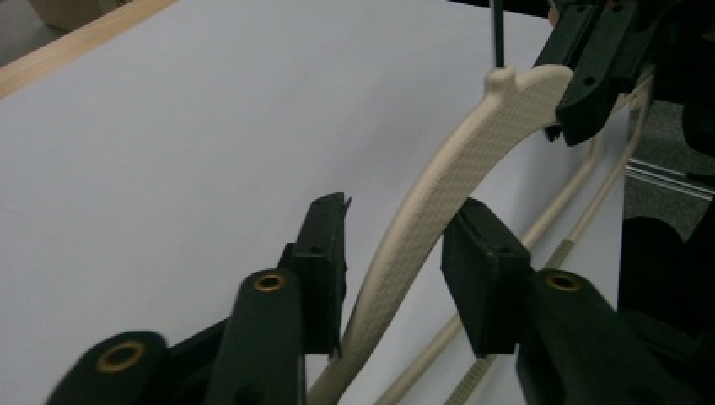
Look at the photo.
**Question:** Is the surface at (125,135) more distant from the camera than 7.3in? Return JSON.
**Answer:** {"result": true}

**Question:** I wonder if the surface at (41,107) is further away from the camera than the surface at (189,48). Return JSON.
**Answer:** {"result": false}

**Question:** Along the viewing direction, how far away is the surface at (164,149)? I need it in inches. Return JSON.
**Answer:** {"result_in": 11.1}

**Question:** the depth at the surface at (473,53)? I need it in inches. Return JSON.
**Answer:** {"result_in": 14.4}

